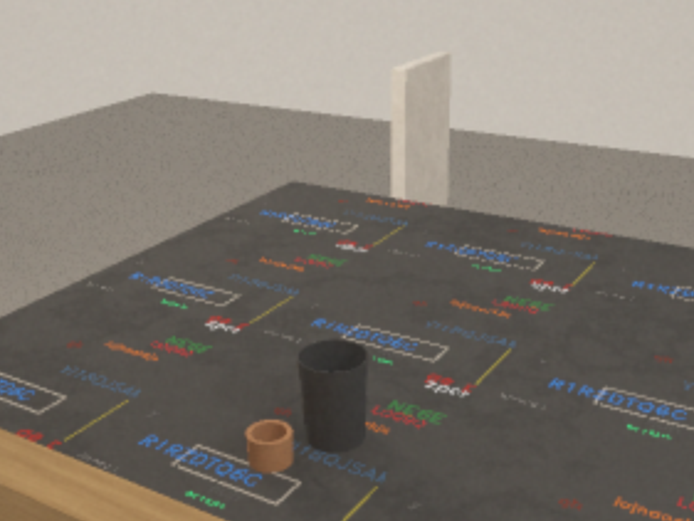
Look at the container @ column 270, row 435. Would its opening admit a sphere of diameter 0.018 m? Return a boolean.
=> true
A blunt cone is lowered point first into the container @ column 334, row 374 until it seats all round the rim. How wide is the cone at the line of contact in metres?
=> 0.066
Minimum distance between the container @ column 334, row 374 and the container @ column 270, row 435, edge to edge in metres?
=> 0.020
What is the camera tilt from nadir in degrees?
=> 68
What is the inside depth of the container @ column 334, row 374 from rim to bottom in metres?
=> 0.083
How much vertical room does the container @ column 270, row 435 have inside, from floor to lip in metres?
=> 0.024
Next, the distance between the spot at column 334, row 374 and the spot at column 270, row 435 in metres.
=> 0.098
